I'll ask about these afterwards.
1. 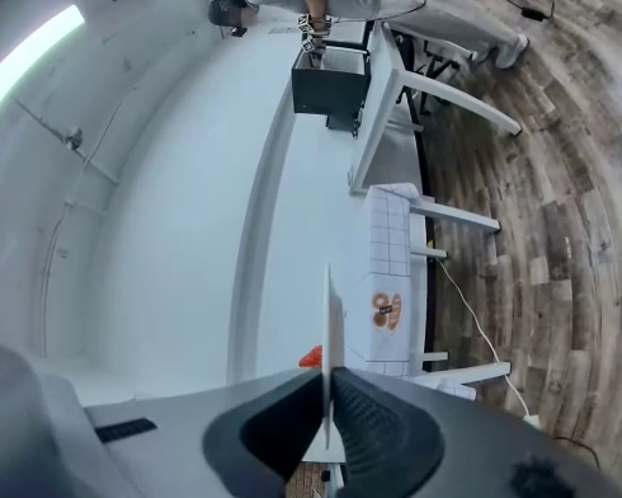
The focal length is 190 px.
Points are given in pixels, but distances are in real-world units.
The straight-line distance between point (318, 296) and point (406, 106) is 7 feet.
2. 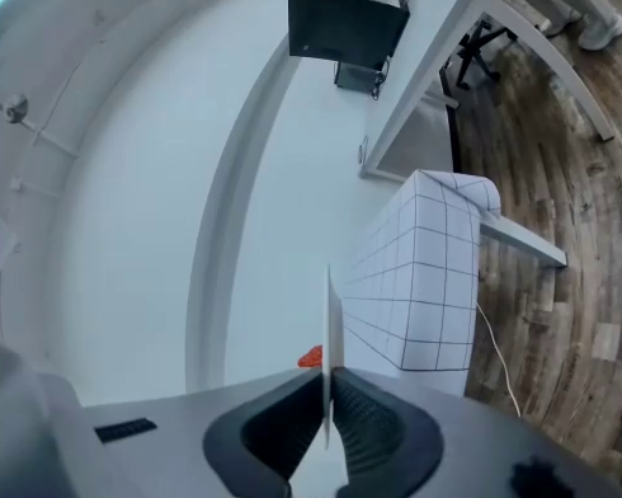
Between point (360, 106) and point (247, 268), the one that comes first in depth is point (247, 268).
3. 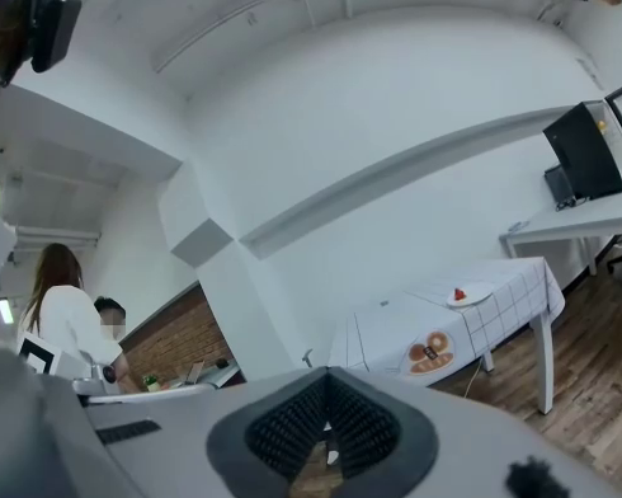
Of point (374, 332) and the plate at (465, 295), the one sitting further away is point (374, 332).
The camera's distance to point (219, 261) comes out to 4 feet.
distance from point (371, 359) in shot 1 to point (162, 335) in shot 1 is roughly 4 feet
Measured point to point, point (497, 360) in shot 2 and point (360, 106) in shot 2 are 5 feet apart.
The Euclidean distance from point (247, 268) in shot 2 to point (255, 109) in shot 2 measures 3 feet.
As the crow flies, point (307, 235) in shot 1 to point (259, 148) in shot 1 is 3 feet.
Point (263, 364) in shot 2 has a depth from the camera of 3 feet.
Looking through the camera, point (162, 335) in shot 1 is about 3 feet away.
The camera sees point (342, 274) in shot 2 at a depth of 3 feet.
